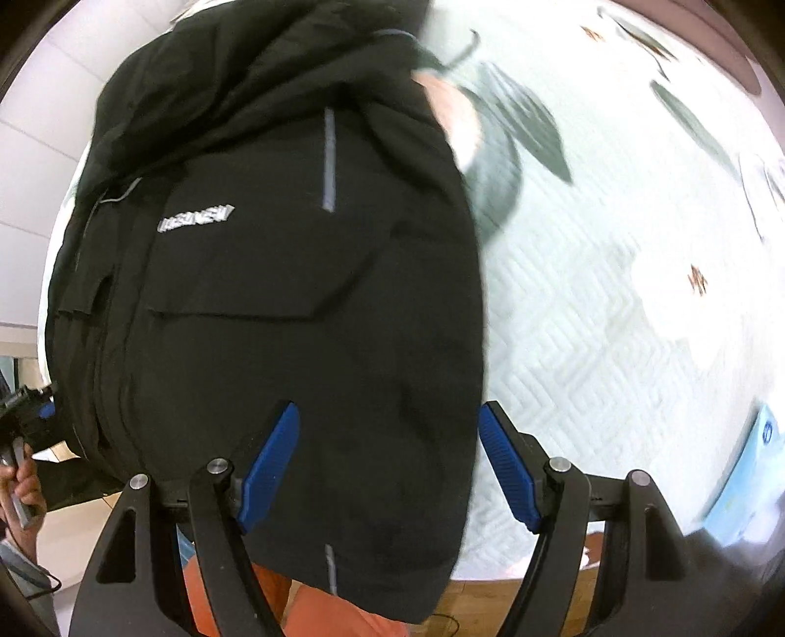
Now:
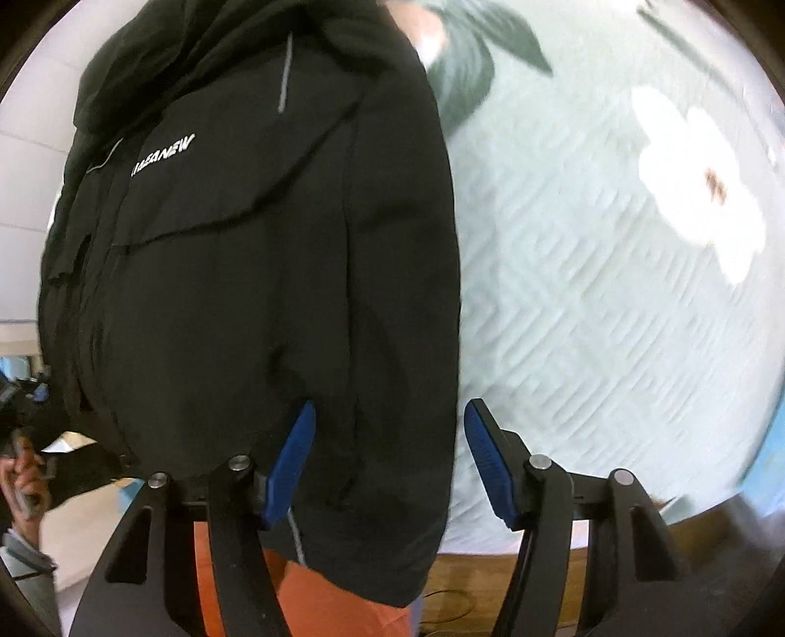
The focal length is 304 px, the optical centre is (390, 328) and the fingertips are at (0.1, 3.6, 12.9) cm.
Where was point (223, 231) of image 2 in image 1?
[272, 324]
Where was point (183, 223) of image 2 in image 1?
[227, 307]
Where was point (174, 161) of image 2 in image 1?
[211, 231]
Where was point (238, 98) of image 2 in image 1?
[279, 174]
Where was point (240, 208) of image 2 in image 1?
[290, 311]
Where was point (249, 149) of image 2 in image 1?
[299, 244]
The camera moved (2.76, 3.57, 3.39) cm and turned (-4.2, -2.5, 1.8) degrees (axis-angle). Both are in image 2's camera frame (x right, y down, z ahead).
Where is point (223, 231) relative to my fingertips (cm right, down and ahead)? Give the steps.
In image 1: (272, 324)
Lens distortion: too large to triangulate
Estimated depth ≈ 14.0 cm
Right of the camera ≈ -9.0 cm
Down from the camera ≈ -5.2 cm
Offset = (right, down, depth) - fingertips = (-9.0, -5.2, 14.0) - (0.1, 3.6, 12.9) = (-9.1, -8.8, 1.1) cm
Between the fingers? no
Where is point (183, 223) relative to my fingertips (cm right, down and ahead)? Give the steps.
In image 1: (227, 307)
Lens distortion: too large to triangulate
Estimated depth ≈ 14.4 cm
Right of the camera ≈ -12.6 cm
Down from the camera ≈ -6.4 cm
Offset = (right, down, depth) - fingertips = (-12.6, -6.4, 14.4) - (0.1, 3.6, 12.9) = (-12.7, -10.0, 1.5) cm
Between the fingers? no
